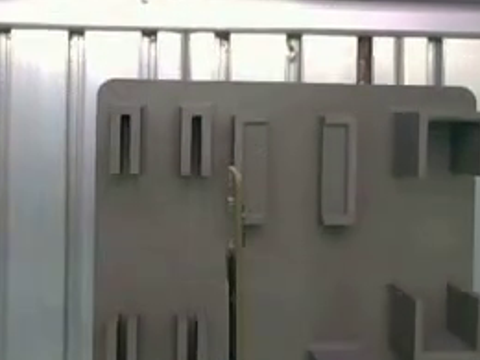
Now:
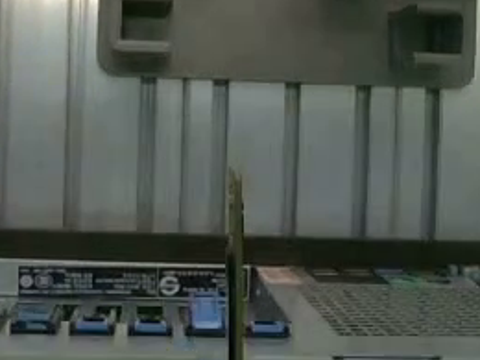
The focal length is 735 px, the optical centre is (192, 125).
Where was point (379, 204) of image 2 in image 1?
out of view
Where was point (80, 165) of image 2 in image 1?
out of view
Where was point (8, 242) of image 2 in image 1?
out of view
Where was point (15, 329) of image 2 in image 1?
out of view
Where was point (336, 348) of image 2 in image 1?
out of view
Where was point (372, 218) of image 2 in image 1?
out of view
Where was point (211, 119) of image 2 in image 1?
out of view
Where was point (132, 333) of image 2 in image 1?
out of view
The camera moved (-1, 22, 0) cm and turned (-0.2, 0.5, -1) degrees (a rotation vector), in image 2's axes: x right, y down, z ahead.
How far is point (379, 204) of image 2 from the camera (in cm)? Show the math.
In image 1: out of view, so can't triangulate
Estimated depth ~ 40.7 cm
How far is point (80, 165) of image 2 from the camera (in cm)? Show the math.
In image 1: out of view, so can't triangulate
Estimated depth ~ 39.9 cm
